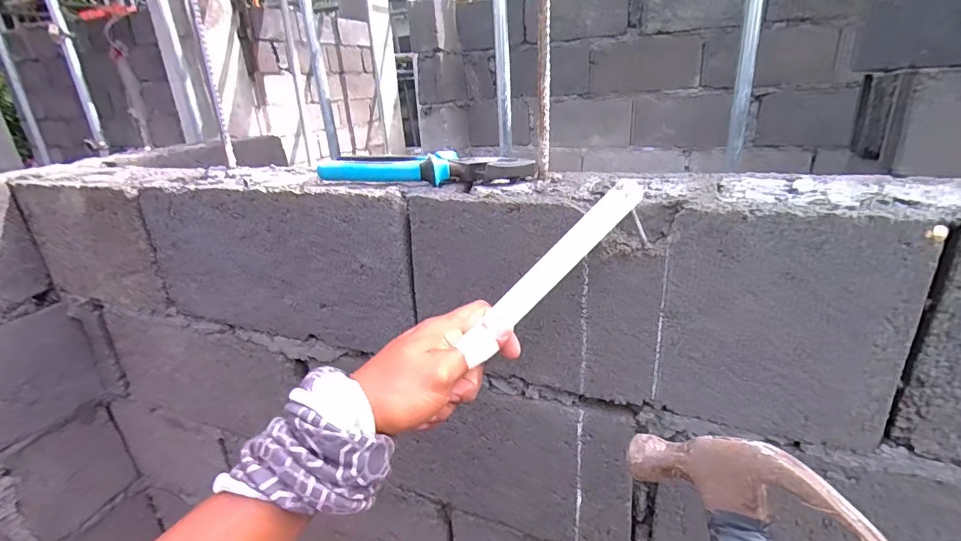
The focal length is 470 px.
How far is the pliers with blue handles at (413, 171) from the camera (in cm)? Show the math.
Endpoints: (316, 168), (535, 168)
True size: about 22.4 cm
Size in the image = 535 - 316 = 219 px
Distance from the camera = focal length * true size / size in the image = 470 * 22.4 / 219 = 48.1 cm
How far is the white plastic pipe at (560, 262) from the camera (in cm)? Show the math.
Endpoints: (464, 359), (641, 184)
True size: about 18.3 cm
Size in the image = sqrt((641 - 464)^2 + (359 - 184)^2) = 249 px
Distance from the camera = focal length * true size / size in the image = 470 * 18.3 / 249 = 34.5 cm
